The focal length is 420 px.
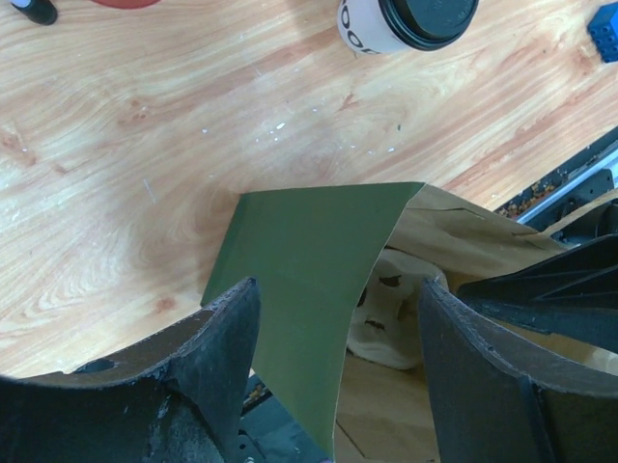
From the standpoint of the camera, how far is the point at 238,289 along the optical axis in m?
0.13

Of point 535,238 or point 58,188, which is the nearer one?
point 535,238

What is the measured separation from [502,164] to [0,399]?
55.5 centimetres

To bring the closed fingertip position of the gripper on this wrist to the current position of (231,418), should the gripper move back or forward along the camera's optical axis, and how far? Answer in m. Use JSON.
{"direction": "back", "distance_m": 0.042}

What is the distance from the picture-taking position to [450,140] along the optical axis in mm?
476

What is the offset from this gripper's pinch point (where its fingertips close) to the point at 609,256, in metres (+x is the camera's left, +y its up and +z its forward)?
(-0.122, 0.008, 0.025)

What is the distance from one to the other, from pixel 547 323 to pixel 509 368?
106mm

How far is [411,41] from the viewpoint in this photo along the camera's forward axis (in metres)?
0.32

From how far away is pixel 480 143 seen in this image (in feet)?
1.62

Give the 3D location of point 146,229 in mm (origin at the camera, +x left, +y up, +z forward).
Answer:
(142, 2, 378)

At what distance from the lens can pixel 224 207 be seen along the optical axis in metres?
0.40

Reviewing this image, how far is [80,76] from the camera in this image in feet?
1.11

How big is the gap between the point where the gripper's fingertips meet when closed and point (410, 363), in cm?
11.5

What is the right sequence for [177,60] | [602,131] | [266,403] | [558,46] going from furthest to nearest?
[602,131] > [558,46] > [266,403] > [177,60]

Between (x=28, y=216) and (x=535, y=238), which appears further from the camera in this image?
(x=28, y=216)

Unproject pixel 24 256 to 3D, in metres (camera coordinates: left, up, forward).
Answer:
(0.226, -0.020, 0.349)

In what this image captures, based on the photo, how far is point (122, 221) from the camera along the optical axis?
14.54 inches

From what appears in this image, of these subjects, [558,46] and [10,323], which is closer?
[10,323]

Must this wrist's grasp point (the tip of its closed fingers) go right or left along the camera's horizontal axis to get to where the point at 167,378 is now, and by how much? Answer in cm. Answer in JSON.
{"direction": "left", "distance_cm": 3.3}

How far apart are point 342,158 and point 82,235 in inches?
9.70

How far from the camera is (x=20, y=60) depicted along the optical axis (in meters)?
0.33

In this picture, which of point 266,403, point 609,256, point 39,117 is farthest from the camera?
point 266,403

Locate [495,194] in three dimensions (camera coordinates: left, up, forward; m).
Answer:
(-0.239, 0.048, 0.516)

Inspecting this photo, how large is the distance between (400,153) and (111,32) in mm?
289

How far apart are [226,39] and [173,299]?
239mm

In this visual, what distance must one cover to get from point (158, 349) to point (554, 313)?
14.5 cm

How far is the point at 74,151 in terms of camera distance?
1.141 feet
